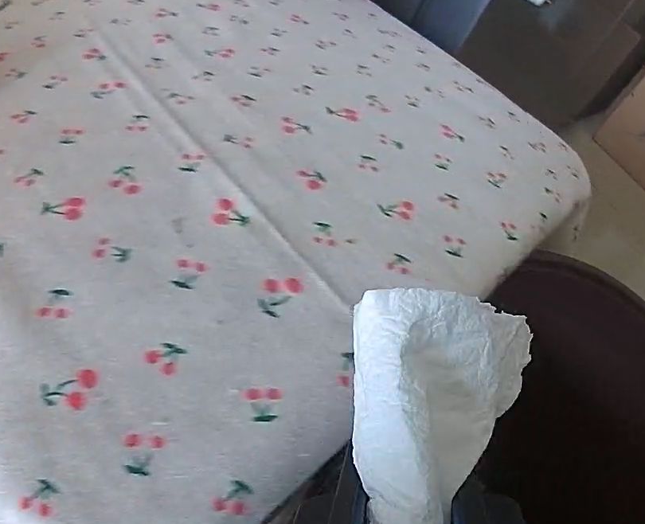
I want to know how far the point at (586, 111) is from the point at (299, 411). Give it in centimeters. 107.1
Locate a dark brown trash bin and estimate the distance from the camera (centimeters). (631, 432), 29.8 centimetres
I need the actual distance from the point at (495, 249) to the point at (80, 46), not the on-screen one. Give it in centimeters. 25.8
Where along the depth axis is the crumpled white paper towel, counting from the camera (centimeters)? 9.5
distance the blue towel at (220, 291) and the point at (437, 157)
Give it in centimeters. no blue towel visible
